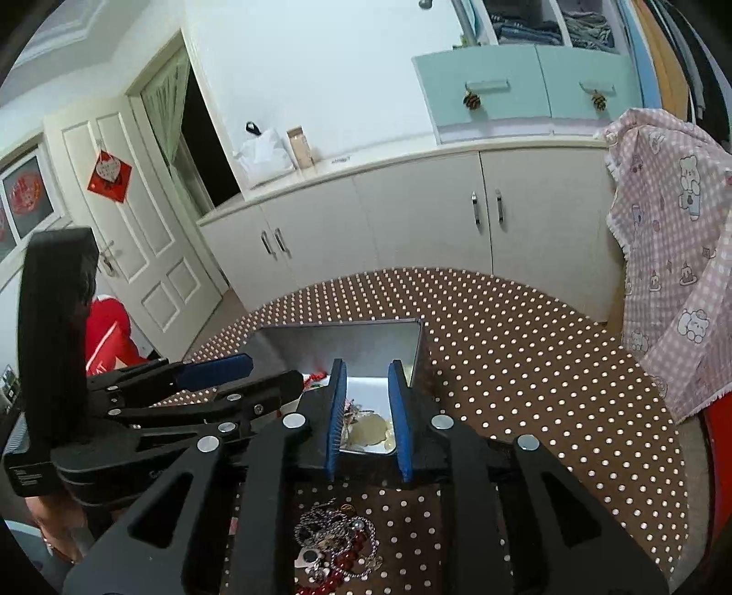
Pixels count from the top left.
Depth reading at point <319, 405>?
A: 43 millimeters
B: 10 millimeters
C: 87 millimeters
D: 21 millimeters
C
Determine the distance from point <309, 67> to point <313, 527>.
A: 2004 millimeters
B: 1424 millimeters
B
Give me the direct distance from point <180, 138> to point <362, 234>.
A: 694 millimeters
B: 2011 millimeters
C: 3424 millimeters
D: 1181 millimeters
B
